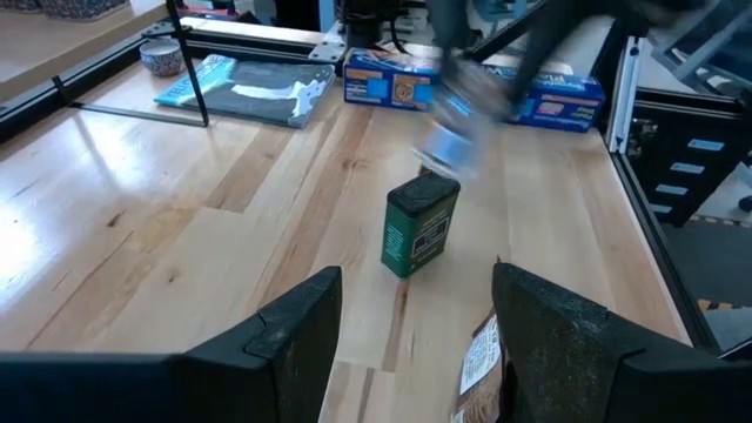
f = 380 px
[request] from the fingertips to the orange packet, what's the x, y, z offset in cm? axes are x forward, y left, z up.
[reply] (9.3, -4.5, -6.1)
